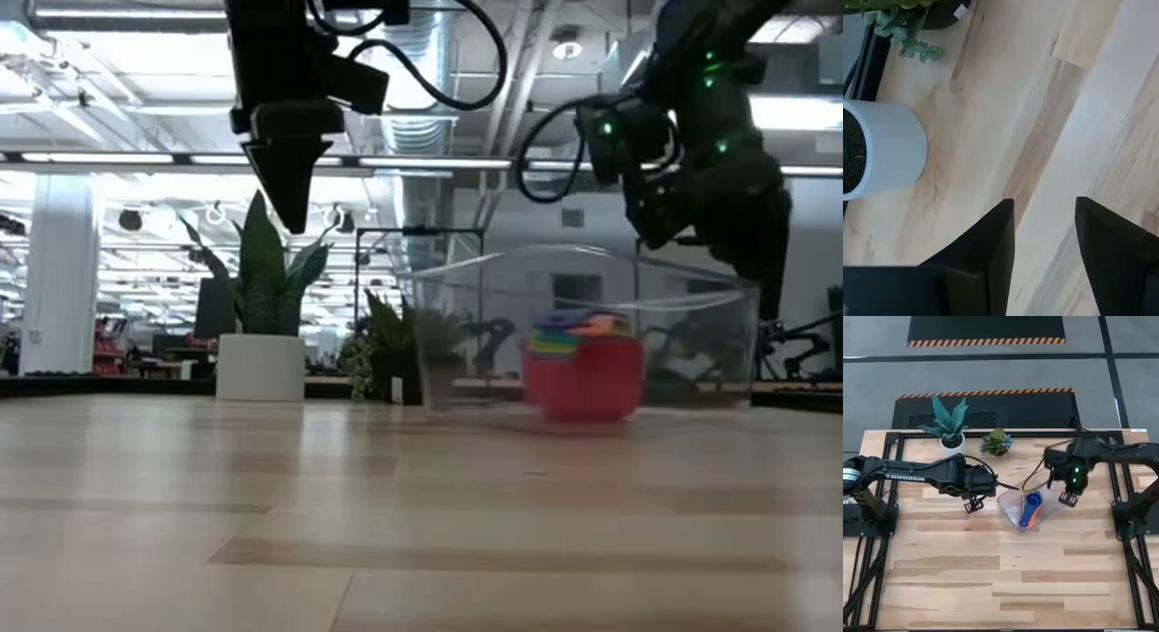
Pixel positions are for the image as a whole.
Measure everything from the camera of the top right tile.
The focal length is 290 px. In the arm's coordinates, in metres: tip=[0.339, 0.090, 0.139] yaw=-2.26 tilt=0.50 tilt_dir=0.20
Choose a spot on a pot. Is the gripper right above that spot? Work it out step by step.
Pot: pixel (875, 149)
Going straight down, the gripper lands at: (1098, 176)
Gap right in the picture ≈ -0.187 m
Gap up in the picture ≈ 0.024 m
Picture right, in the arm's axes = (cos(yaw), sin(yaw)) = (cos(-2.26), sin(-2.26)) = (-0.636, -0.772)
Picture up, in the arm's axes = (-sin(yaw), cos(yaw)) = (0.772, -0.636)
Move = gap right · picture right + gap up · picture up = -0.187 · (-0.636, -0.772) + 0.024 · (0.772, -0.636) = (0.137, 0.129) m
New position = tip + move = (0.339, 0.090) + (0.137, 0.129) = (0.476, 0.219) m
Length of the move = √(0.137² + 0.129²) = 0.188 m
Lined up (within 0.02 m)? 0.188 ≥ 0.02, so no
